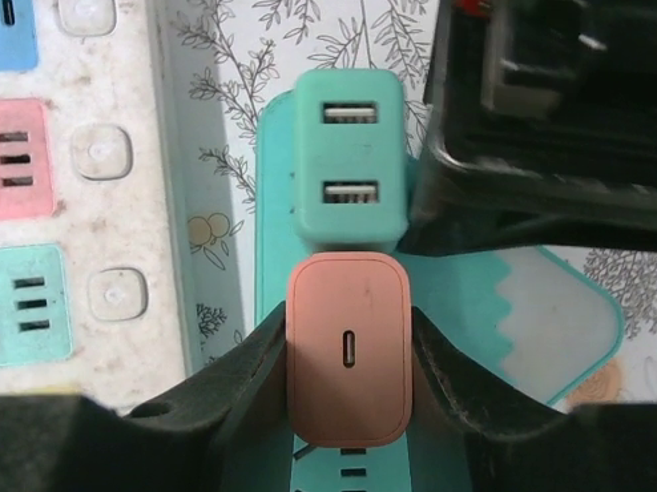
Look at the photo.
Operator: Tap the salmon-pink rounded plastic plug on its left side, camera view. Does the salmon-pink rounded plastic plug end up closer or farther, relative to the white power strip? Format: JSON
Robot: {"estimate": "farther"}
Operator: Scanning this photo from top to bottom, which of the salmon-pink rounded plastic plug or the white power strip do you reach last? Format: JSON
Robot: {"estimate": "the salmon-pink rounded plastic plug"}
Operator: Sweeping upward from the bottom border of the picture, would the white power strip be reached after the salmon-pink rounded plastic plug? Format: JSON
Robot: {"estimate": "yes"}
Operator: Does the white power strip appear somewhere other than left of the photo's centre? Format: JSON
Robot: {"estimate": "no"}
